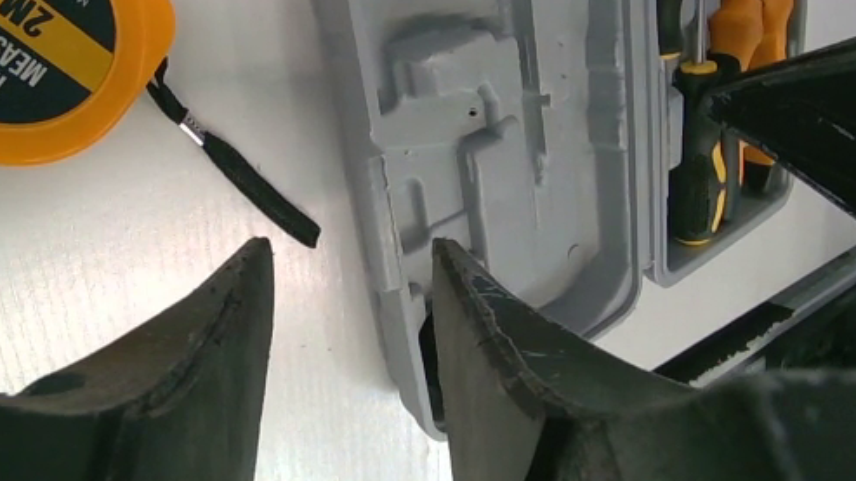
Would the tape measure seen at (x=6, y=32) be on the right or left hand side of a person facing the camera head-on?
Right

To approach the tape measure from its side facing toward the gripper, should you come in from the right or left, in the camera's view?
Right

